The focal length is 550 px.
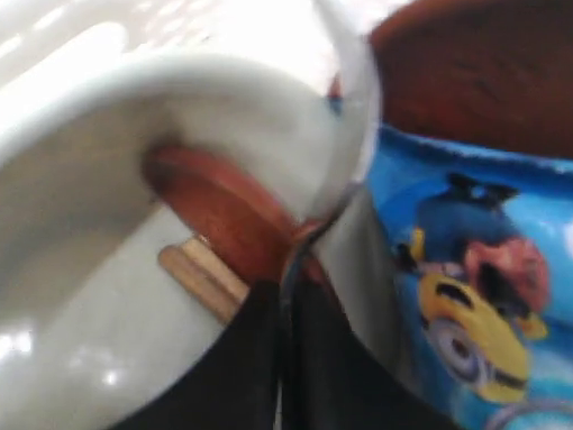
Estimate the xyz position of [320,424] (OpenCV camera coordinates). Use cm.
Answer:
(0.4, 2.5, 6.8)

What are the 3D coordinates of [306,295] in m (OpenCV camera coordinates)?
(0.004, 0.016, 0.109)

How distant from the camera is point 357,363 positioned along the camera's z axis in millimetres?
86

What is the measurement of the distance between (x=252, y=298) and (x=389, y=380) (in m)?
0.04

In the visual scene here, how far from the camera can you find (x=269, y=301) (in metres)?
0.11

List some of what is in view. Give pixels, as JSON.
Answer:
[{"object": "cream bowl", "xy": [37, 273]}, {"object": "reddish-brown wooden spoon", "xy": [207, 202]}, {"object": "brown plate", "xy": [509, 60]}, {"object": "blue chip bag", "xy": [497, 285]}]

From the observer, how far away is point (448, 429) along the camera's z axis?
6.8 centimetres

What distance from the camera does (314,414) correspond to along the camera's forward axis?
73 millimetres

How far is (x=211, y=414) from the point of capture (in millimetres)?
68

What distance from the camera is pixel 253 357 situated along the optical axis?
0.280ft

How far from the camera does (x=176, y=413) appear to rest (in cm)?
6.8

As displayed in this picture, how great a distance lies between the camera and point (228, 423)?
0.216 feet
